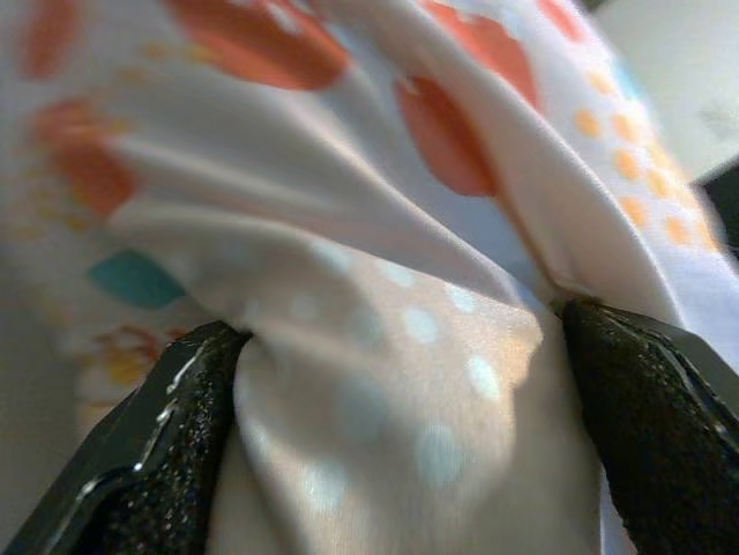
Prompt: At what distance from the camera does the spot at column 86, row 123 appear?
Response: 8.8 cm

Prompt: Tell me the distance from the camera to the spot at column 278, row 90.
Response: 8.7 cm

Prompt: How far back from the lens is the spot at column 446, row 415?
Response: 7.3 cm

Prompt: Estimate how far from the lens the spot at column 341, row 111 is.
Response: 9.0 cm

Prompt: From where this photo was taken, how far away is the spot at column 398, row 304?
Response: 8.1 cm

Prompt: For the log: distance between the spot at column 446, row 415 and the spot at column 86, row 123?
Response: 8.4 cm

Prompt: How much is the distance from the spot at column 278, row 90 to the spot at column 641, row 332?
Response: 7.7 cm

